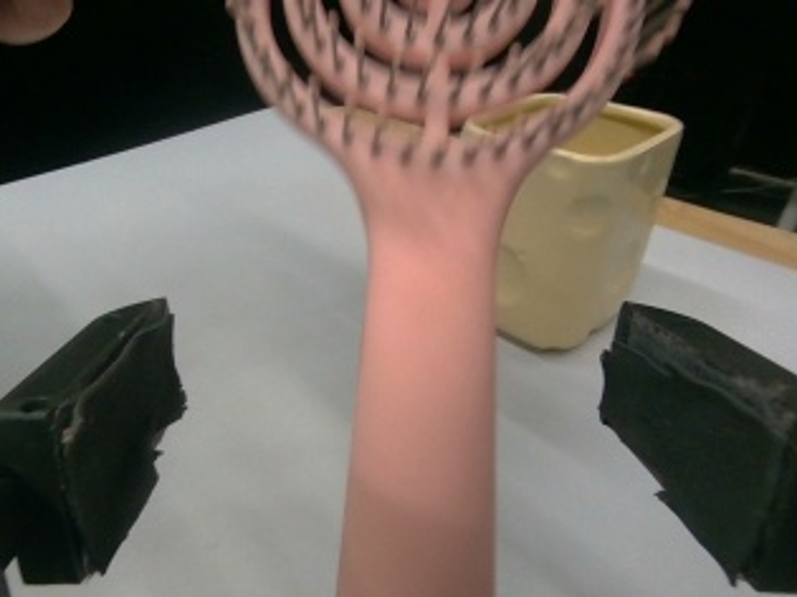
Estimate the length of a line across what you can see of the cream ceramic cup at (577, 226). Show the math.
Actual span ≈ 13.0 cm
Endpoints: (539, 348), (617, 105)
Span in the image = √((617 - 539)² + (348 - 105)²) = 255 px
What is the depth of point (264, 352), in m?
0.303
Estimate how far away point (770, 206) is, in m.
1.612
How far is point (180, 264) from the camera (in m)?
0.384
